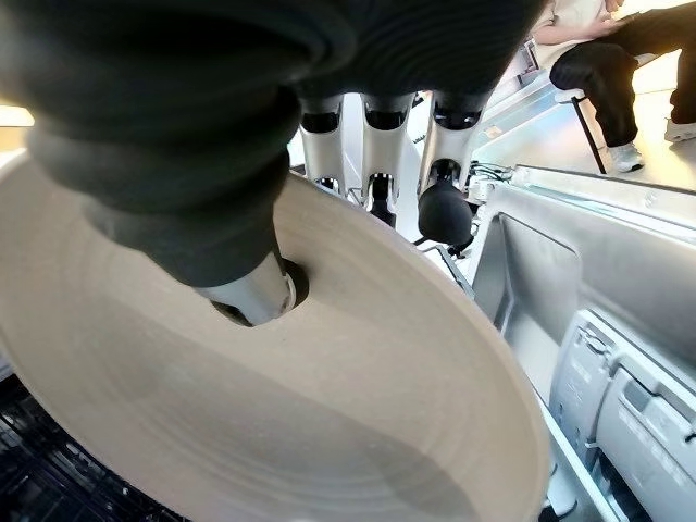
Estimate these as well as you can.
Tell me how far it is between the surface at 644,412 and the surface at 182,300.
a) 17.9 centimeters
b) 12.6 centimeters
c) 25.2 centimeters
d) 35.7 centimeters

c

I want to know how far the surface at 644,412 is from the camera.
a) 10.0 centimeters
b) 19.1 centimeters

b

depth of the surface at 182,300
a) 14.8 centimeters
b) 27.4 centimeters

a

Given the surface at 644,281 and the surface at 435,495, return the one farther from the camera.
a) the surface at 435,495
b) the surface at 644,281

b

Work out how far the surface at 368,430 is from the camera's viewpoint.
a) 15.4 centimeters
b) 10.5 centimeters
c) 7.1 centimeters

a

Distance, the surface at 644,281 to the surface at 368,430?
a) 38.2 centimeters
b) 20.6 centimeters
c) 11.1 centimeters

b

